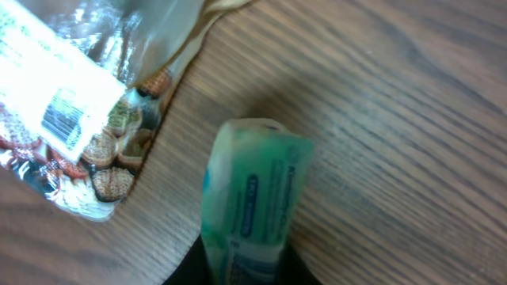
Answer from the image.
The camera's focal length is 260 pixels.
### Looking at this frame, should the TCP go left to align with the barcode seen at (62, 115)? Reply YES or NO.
YES.

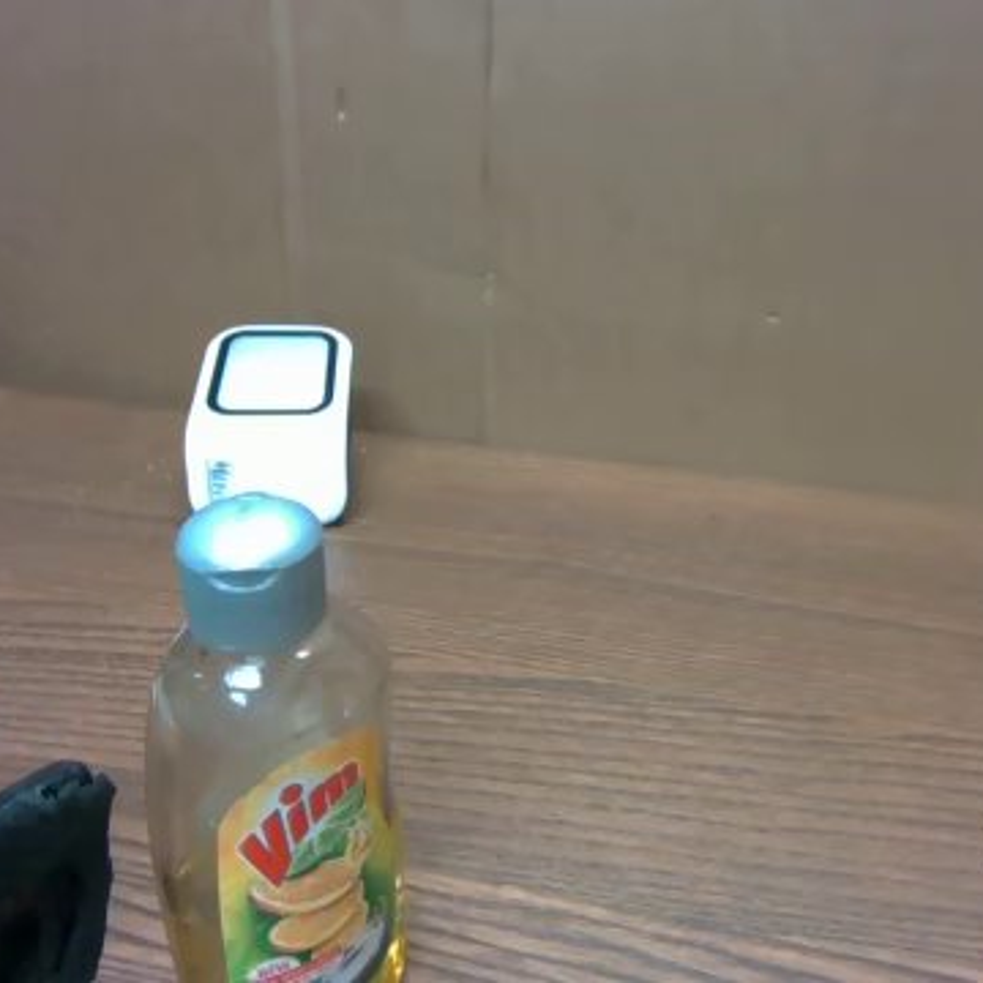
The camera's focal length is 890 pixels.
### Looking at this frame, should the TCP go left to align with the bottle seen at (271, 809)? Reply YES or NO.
YES.

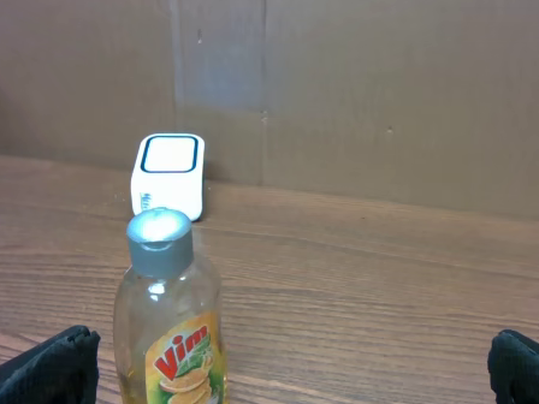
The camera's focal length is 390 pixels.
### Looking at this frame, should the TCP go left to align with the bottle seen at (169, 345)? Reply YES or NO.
YES.

